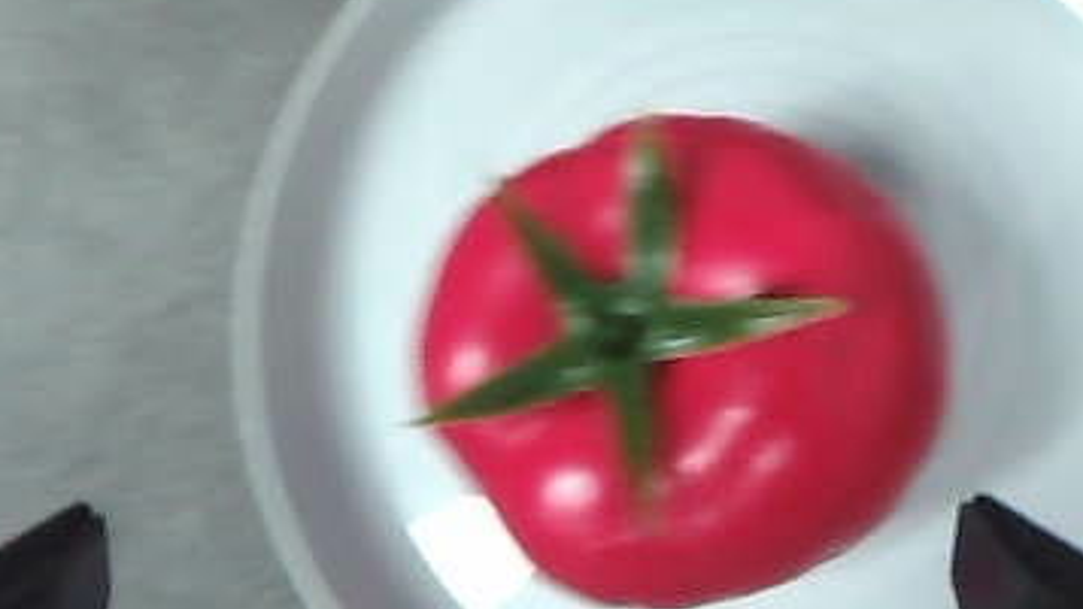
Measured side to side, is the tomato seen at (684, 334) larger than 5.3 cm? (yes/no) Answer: Yes
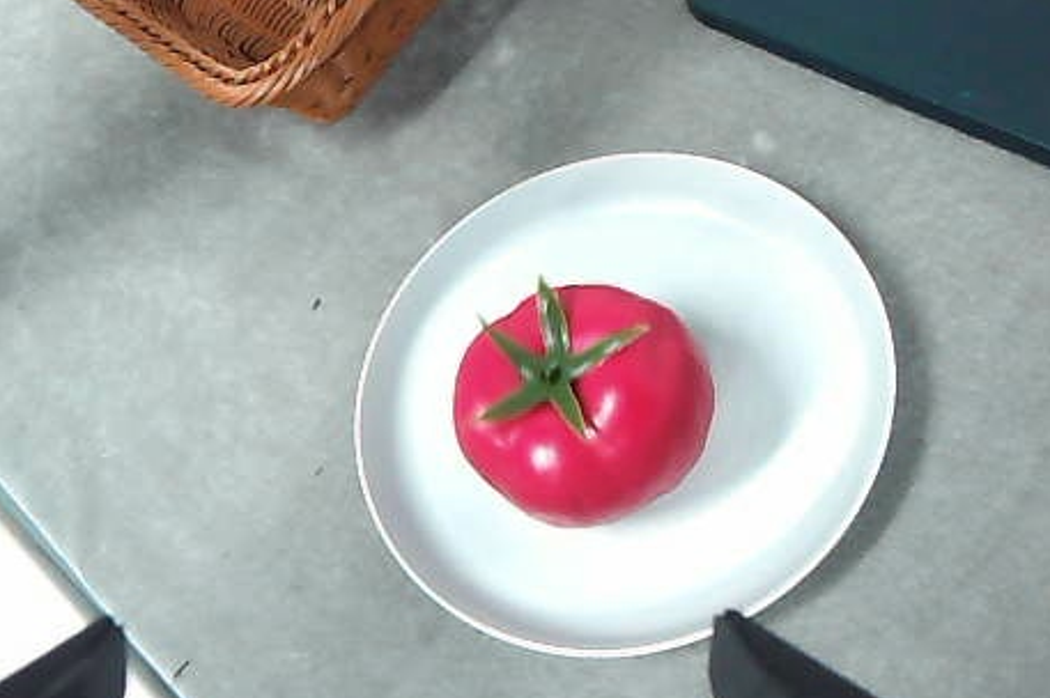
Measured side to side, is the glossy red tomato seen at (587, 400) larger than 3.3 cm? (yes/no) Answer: Yes
